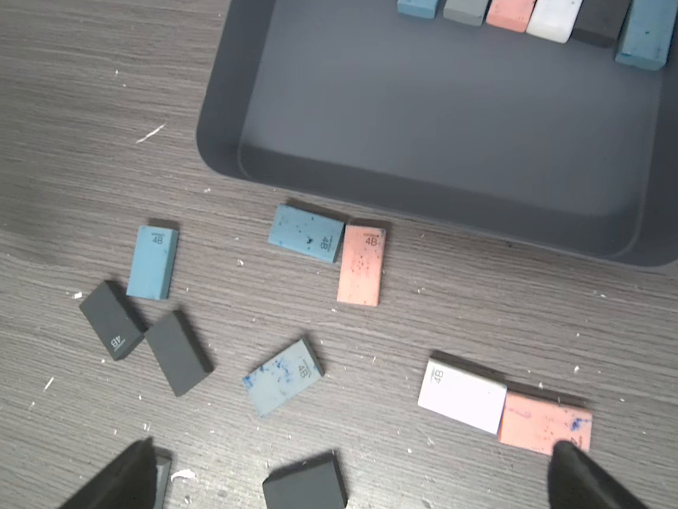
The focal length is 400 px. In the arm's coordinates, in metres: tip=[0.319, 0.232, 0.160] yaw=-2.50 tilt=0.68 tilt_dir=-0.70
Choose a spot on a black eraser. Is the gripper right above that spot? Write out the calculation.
Black eraser: at (305, 492)
Where the gripper would land: (411, 373)
Gap right in the picture: about -0.061 m
Gap up in the picture: about -0.062 m
Picture right, in the arm's axes = (cos(yaw), sin(yaw)) = (cos(-2.50), sin(-2.50)) = (-0.801, -0.598)
Picture up, in the arm's axes = (-sin(yaw), cos(yaw)) = (0.598, -0.801)
Move = gap right * picture right + gap up * picture up = -0.061 * (-0.801, -0.598) + (-0.062) * (0.598, -0.801) = (0.012, 0.086) m
Target = tip + move = (0.319, 0.232) + (0.012, 0.086) = (0.331, 0.318) m
Length of the move = sqrt(0.012^2 + 0.086^2) = 0.087 m
Lined up (within 0.02 m)? 0.087 >= 0.02, so no
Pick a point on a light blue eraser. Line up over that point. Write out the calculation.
Light blue eraser: at (309, 233)
Where the gripper would land: (411, 373)
Gap right in the picture: about -0.061 m
Gap up in the picture: about 0.077 m
Picture right, in the arm's axes = (cos(yaw), sin(yaw)) = (cos(-2.50), sin(-2.50)) = (-0.801, -0.598)
Picture up, in the arm's axes = (-sin(yaw), cos(yaw)) = (0.598, -0.801)
Move = gap right * picture right + gap up * picture up = -0.061 * (-0.801, -0.598) + 0.077 * (0.598, -0.801) = (0.095, -0.025) m
Target = tip + move = (0.319, 0.232) + (0.095, -0.025) = (0.414, 0.207) m
Length of the move = sqrt(0.095^2 + (-0.025)^2) = 0.098 m
Lined up before the move (within 0.02 m)? 0.098 >= 0.02, so no
